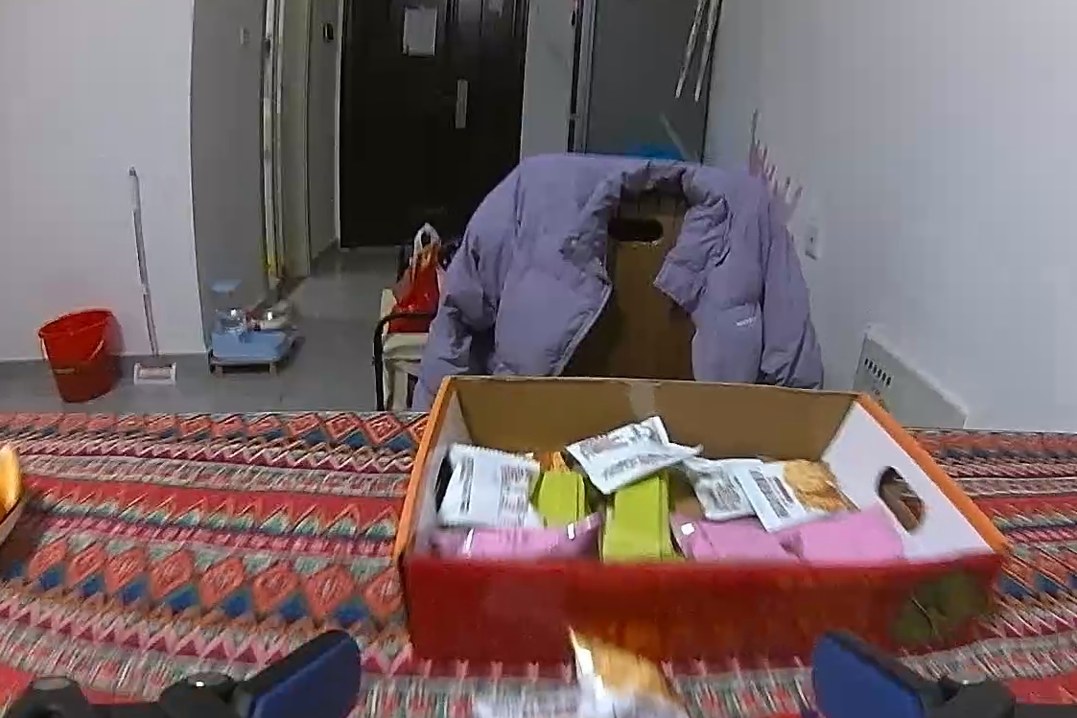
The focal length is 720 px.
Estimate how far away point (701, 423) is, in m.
0.545
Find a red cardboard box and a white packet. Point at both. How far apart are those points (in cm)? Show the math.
Red cardboard box: pixel (479, 615), depth ~ 33.6 cm
White packet: pixel (490, 485), depth ~ 42.3 cm
Difference in the image plane ~ 6.0 cm
Depth difference = 42.3 - 33.6 = 8.7 cm
Distance = sqrt(difference in the image plane**2 + depth difference**2) = sqrt(6.0**2 + 8.7**2) = 10.6 cm
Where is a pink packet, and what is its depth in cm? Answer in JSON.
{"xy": [858, 538], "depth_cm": 40.2}
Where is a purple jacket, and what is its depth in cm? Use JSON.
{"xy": [527, 287], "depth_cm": 115.7}
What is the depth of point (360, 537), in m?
0.444
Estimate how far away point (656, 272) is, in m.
1.187
